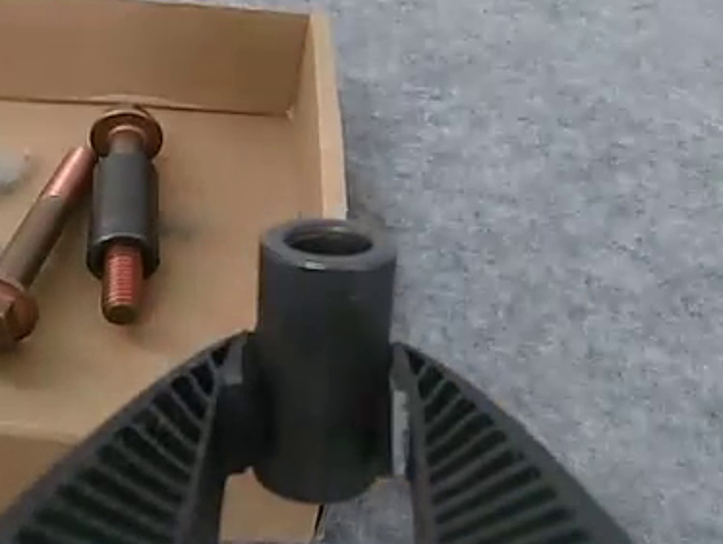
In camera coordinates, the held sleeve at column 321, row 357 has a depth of 11.5 centimeters.
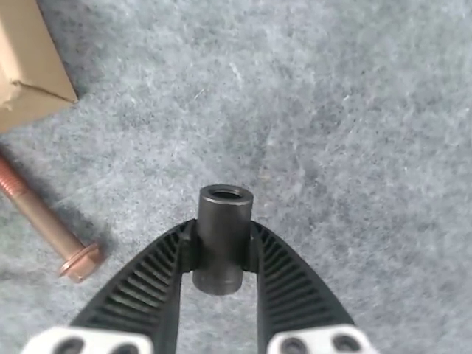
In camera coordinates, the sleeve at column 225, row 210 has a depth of 11.5 centimeters.
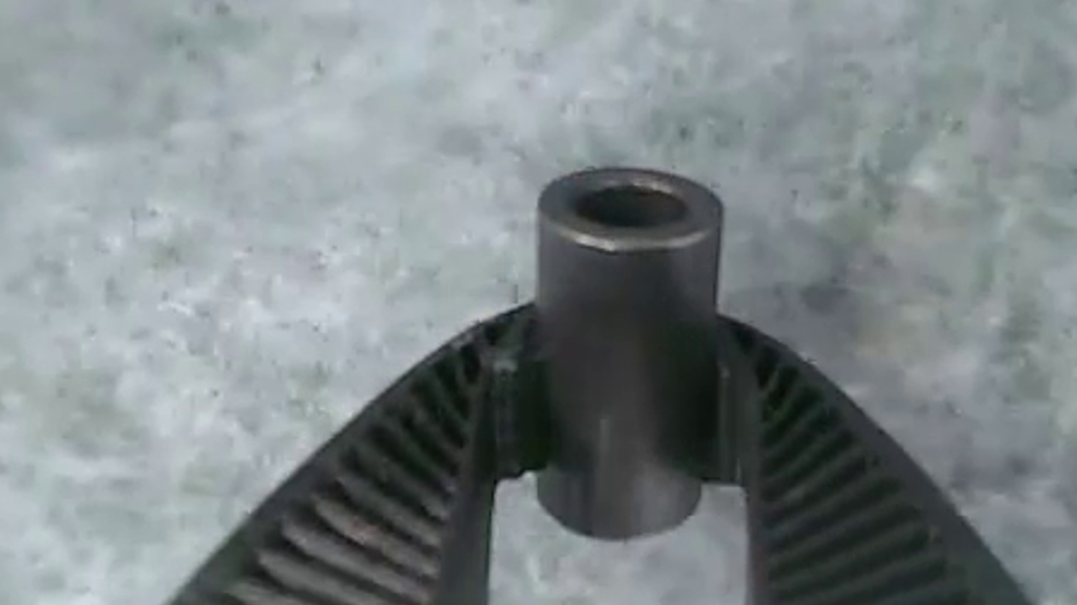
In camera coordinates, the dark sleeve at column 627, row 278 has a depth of 10.4 centimeters.
